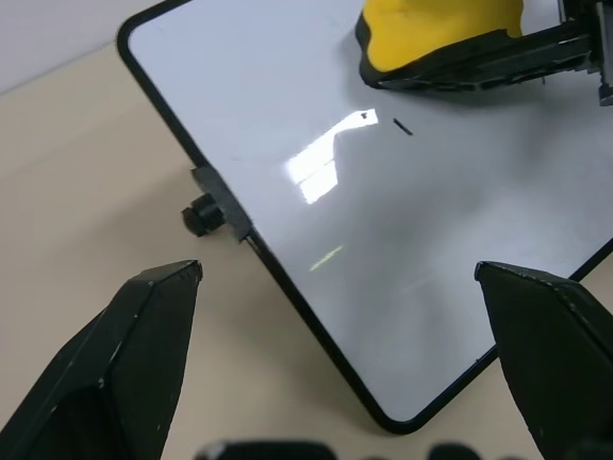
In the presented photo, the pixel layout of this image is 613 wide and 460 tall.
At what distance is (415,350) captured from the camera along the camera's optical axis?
16.1cm

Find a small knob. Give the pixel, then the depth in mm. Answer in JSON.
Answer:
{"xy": [201, 211], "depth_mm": 146}

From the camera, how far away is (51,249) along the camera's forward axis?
22.6 cm

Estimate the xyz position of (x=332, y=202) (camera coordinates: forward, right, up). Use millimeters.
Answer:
(165, 10, 11)

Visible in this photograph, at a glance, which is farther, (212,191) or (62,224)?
(62,224)

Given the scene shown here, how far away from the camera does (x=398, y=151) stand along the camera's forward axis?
0.174 metres

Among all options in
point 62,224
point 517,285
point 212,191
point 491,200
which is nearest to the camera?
point 517,285

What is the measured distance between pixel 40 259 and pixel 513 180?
0.790 feet

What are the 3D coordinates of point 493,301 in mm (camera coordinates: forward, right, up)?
(99, 44, -17)

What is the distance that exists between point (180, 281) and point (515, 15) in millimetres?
170

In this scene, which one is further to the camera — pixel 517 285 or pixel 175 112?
pixel 175 112

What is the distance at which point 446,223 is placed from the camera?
17.3 cm

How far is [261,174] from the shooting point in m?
0.161

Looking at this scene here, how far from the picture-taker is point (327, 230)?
16.3 cm

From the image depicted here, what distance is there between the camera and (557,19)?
0.650 ft

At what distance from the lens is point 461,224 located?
17.4 centimetres

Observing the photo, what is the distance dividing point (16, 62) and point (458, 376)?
0.310m

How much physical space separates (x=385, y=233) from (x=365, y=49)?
0.244 ft
